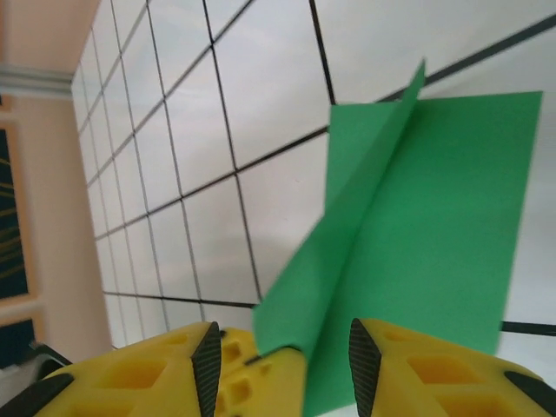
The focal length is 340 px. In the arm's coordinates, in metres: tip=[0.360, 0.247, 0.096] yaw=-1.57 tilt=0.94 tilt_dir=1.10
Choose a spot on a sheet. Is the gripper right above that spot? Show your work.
Sheet: at (417, 243)
Spot straight below the gripper: (437, 278)
Offset right in the image ≈ -0.009 m
Offset up in the image ≈ 0.014 m
Image right, in the arm's axes = (cos(yaw), sin(yaw)) = (cos(-1.57), sin(-1.57)) = (0.001, -1.000)
Image up, in the arm's axes = (-sin(yaw), cos(yaw)) = (1.000, 0.001)
Move = offset right × image right + offset up × image up = -0.009 × (0.001, -1.000) + 0.014 × (1.000, 0.001) = (0.014, 0.009) m
Target = tip + move = (0.360, 0.247) + (0.014, 0.009) = (0.374, 0.256) m
Distance to move = √(0.014² + 0.009²) = 0.017 m
Lined up (within 0.02 m)? 0.017 < 0.02, so yes
